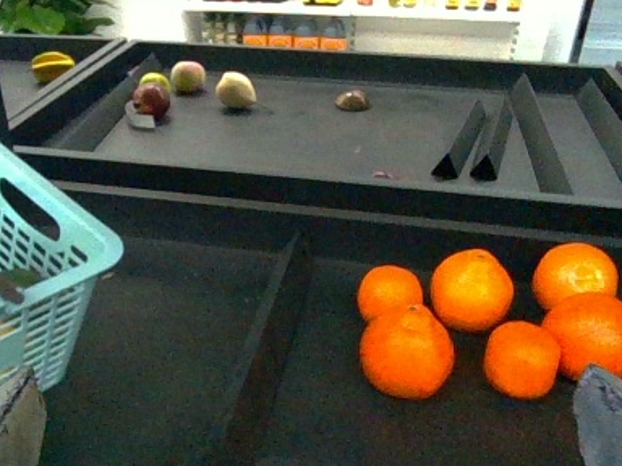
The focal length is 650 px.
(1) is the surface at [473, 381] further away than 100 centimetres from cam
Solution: No
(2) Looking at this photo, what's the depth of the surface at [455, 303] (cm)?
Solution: 76.0 centimetres
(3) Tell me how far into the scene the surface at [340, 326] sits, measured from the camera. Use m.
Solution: 0.787 metres
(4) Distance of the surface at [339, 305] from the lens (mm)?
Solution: 820 millimetres
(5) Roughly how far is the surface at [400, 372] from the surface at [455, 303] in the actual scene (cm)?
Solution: 13.6 centimetres
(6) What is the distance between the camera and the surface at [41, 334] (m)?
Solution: 0.511 metres
